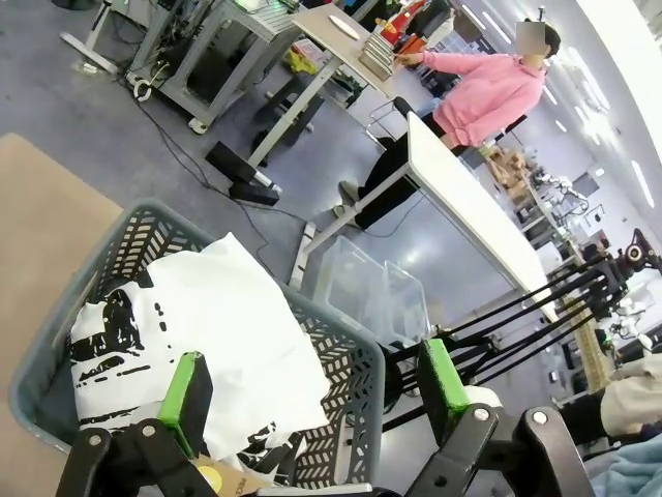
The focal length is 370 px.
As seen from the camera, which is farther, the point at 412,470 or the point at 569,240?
the point at 569,240

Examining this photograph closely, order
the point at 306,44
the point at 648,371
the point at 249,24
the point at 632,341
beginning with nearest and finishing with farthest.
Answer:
the point at 249,24 < the point at 648,371 < the point at 306,44 < the point at 632,341

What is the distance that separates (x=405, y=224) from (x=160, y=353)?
301.5 cm

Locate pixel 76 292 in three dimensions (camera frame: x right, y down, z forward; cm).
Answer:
(-19.0, 2.6, 23.5)

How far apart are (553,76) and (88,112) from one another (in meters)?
6.359

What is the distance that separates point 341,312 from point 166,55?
5.652 feet

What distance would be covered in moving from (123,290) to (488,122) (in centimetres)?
214.8

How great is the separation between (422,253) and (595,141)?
470.6 cm

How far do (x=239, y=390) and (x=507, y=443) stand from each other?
23.4 centimetres

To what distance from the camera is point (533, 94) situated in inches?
71.42

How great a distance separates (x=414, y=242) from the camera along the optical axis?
3.062 meters

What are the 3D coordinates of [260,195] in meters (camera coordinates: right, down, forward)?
(-0.377, -0.333, 1.953)

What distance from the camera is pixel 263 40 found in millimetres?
1539

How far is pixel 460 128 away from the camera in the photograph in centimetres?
200.3

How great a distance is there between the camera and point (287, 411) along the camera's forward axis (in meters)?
0.298

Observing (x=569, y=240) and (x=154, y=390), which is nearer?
(x=154, y=390)

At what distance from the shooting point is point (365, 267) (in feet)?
7.066

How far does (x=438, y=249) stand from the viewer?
3.340 meters

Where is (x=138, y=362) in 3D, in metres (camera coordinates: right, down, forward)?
(-0.149, 0.081, 0.257)

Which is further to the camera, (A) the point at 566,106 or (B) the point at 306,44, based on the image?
(A) the point at 566,106

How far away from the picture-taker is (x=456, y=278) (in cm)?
330.4

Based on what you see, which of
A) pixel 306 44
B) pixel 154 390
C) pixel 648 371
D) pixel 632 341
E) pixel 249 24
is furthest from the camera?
pixel 632 341

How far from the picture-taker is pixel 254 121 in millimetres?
2422
